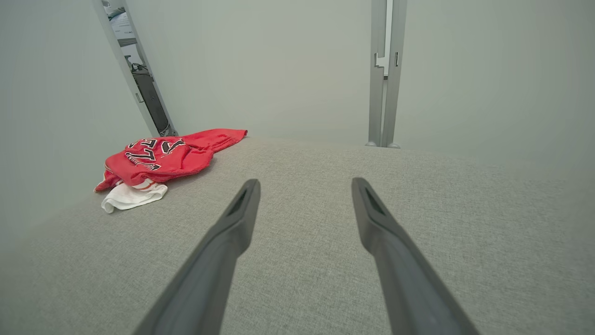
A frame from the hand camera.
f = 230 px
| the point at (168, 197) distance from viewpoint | 14.2 inches |
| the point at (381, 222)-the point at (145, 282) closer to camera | The point at (381, 222) |
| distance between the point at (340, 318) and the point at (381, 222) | 5.7 inches |
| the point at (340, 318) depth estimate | 7.2 inches |
